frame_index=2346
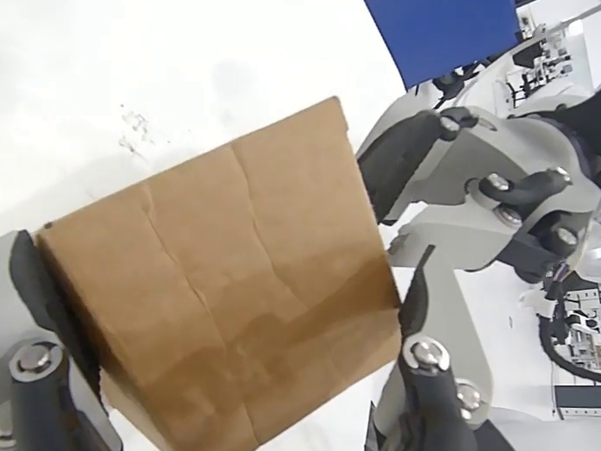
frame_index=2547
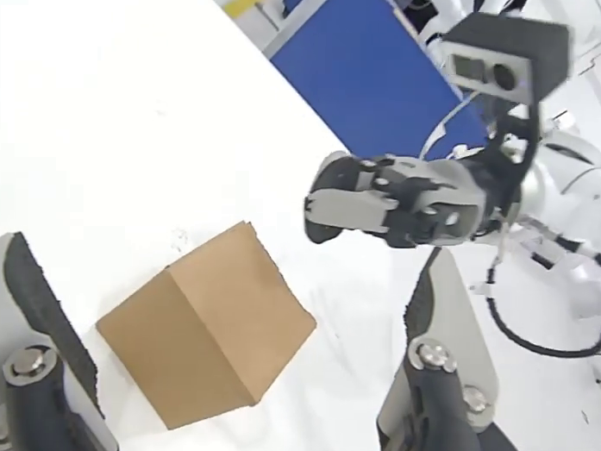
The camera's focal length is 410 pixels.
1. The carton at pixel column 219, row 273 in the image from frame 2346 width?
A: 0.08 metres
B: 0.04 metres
A
